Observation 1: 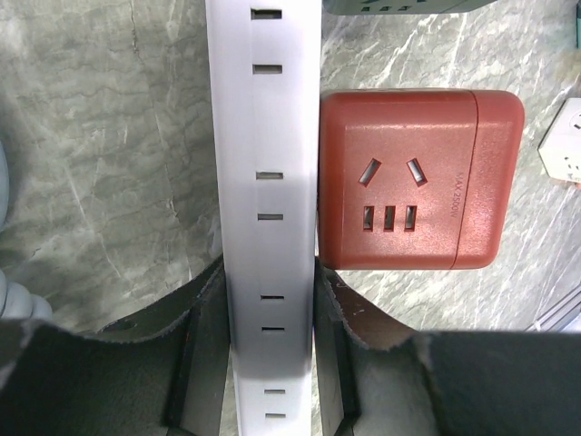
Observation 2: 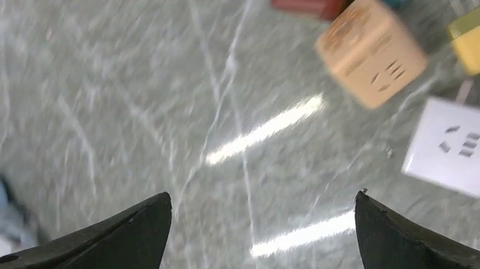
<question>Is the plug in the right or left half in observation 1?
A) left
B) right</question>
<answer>B</answer>
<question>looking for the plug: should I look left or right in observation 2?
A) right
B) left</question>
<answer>A</answer>
